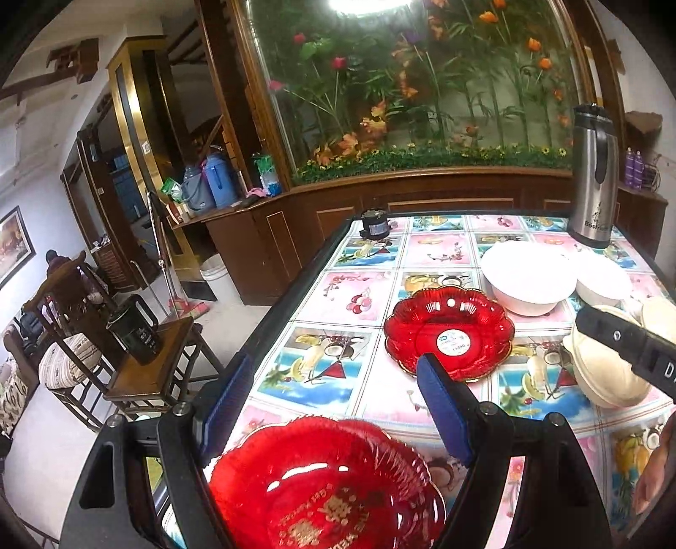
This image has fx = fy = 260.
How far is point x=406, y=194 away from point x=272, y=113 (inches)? 34.0 inches
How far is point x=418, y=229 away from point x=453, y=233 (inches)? 3.4 inches
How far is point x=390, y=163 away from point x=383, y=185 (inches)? 4.8 inches
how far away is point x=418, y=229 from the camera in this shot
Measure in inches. 22.7 inches
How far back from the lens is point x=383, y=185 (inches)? 48.2 inches
